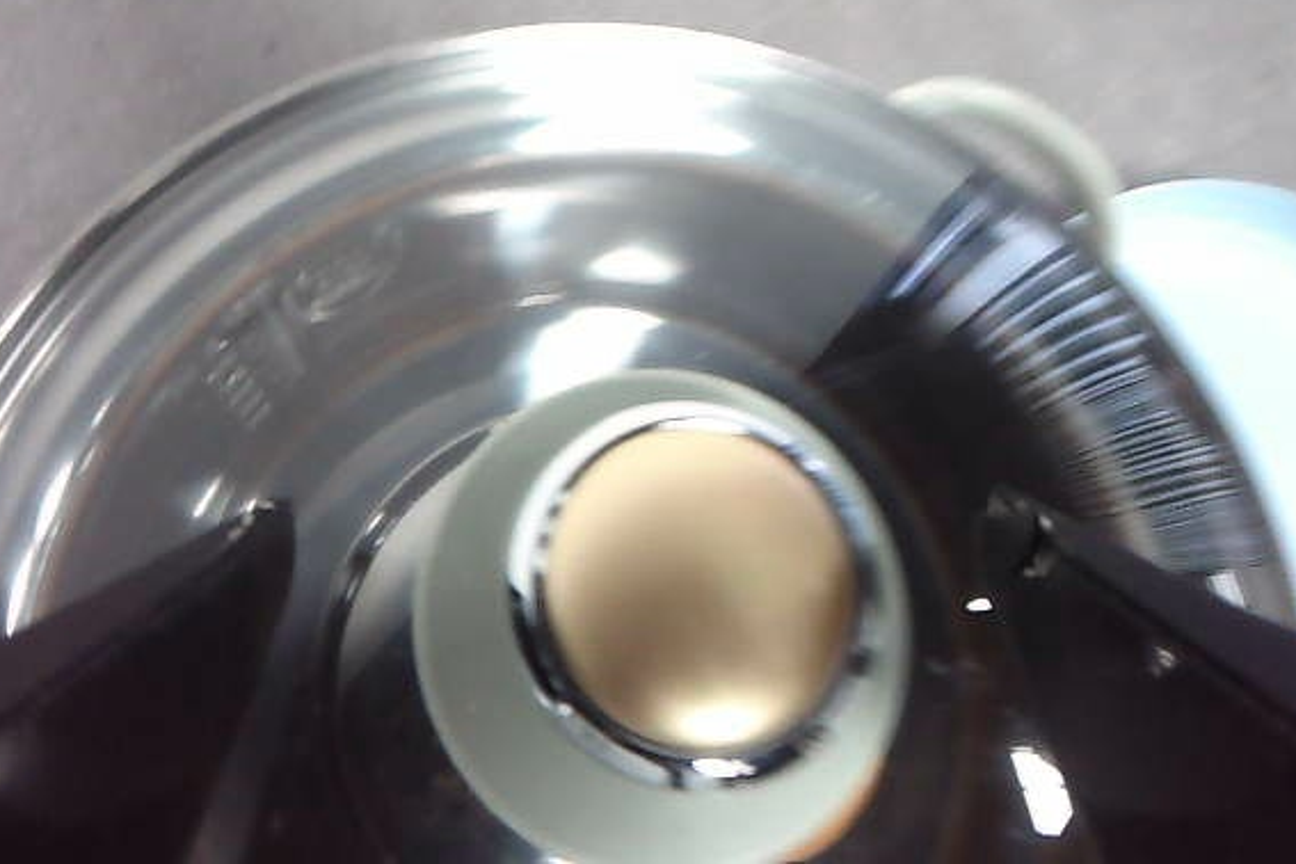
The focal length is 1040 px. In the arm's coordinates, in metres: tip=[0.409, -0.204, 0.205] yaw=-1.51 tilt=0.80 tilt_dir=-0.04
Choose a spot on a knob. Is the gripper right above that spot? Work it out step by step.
Knob: pixel (693, 602)
Spot straight below the gripper: (637, 526)
Offset right in the picture ≈ 0.007 m
Offset up in the picture ≈ -0.009 m
Picture right, in the arm's axes = (cos(yaw), sin(yaw)) = (cos(-1.51), sin(-1.51)) = (0.061, -0.998)
Picture up, in the arm's axes = (-sin(yaw), cos(yaw)) = (0.998, 0.061)
Move = offset right × picture right + offset up × picture up = 0.007 × (0.061, -0.998) + (-0.009) × (0.998, 0.061) = (-0.009, -0.008) m
Target = tip + move = (0.409, -0.204) + (-0.009, -0.008) = (0.400, -0.212) m
Length of the move = √((-0.009)² + (-0.008)²) = 0.012 m
Lined up (within 0.02 m)? 0.012 < 0.02, so yes
